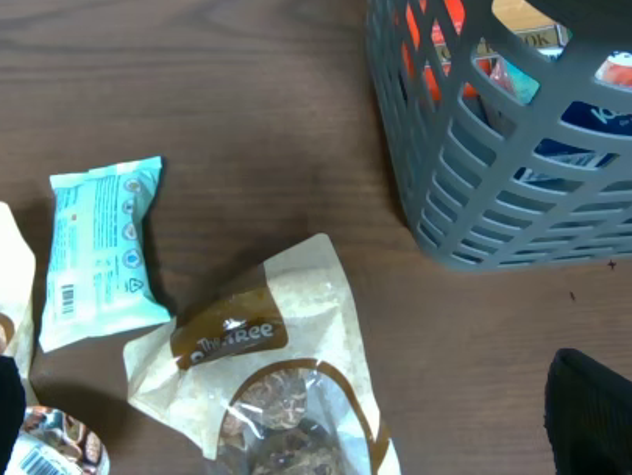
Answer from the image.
To drag the tan PanTree pouch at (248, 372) away from the teal packet at (99, 299), should I pull it rightward in the picture?
yes
If the camera image were flipped horizontally, on which side of the tan PanTree pouch would the teal packet at (99, 299) appear, right or left?
right
Scanning the photo bottom row first and moving up, which gets encountered later, the tan PanTree pouch or the teal packet at (99, 299)?
the teal packet
